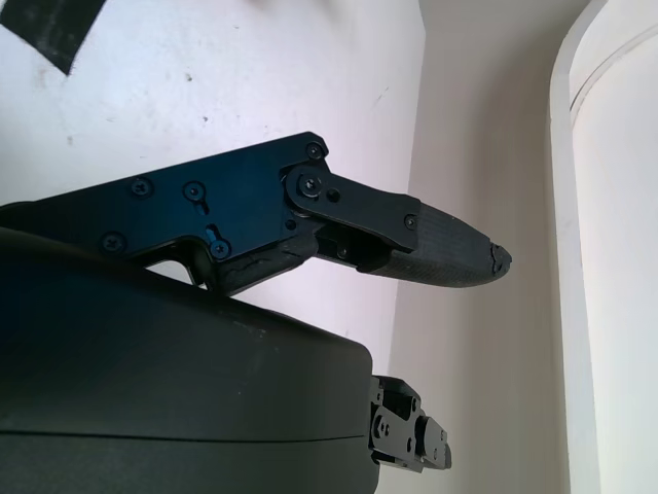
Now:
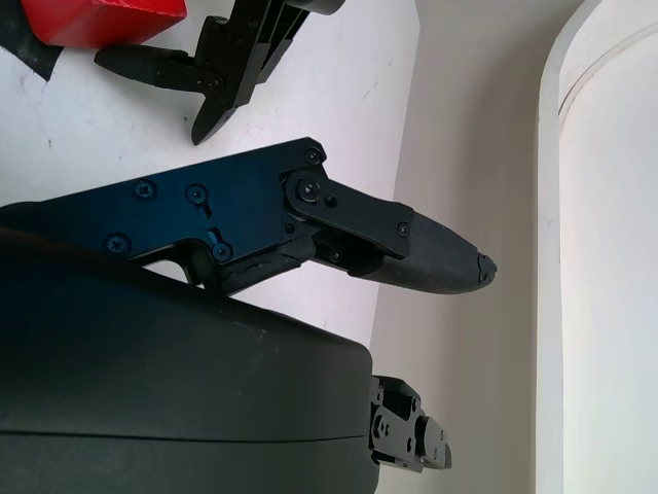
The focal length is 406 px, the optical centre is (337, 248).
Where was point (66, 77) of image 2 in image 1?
[86, 72]
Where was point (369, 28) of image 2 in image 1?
[379, 31]
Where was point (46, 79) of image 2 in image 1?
[66, 74]
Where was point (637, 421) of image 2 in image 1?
out of view
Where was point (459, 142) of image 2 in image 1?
[470, 145]
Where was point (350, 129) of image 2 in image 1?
[363, 132]
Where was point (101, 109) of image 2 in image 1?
[121, 106]
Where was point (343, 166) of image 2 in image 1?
[359, 169]
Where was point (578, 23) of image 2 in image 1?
[586, 22]
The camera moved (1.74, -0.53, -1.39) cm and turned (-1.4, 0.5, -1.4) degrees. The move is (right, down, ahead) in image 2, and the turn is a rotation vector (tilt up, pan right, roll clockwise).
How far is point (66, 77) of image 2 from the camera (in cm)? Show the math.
Match in image 1: (86, 72)
Lens distortion: small
Corrected for the turn = (86, 72) rotated by (1.4, -0.5, 1.4) degrees = (83, 53)
Parallax in y = 53 − 77 = -24 px
Pixels from centre = 53 − 248 = -195 px
Depth = (focal length × move down − pixels from centre × move ahead) / parallax = (406 × (-0.53) − (-195) × (-1.39)) / (-24) = (-215.18 − 271.05) / (-24) = -486.23 / (-24) = 20.3 cm
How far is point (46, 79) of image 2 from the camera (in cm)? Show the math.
Match in image 1: (66, 74)
Lens distortion: small
Corrected for the turn = (66, 74) rotated by (1.4, -0.5, 1.4) degrees = (62, 54)
Parallax in y = 54 − 79 = -25 px
Pixels from centre = 54 − 248 = -194 px
Depth = (focal length × move down − pixels from centre × move ahead) / parallax = (406 × (-0.53) − (-194) × (-1.39)) / (-25) = (-215.18 − 269.66) / (-25) = -484.84 / (-25) = 19.4 cm
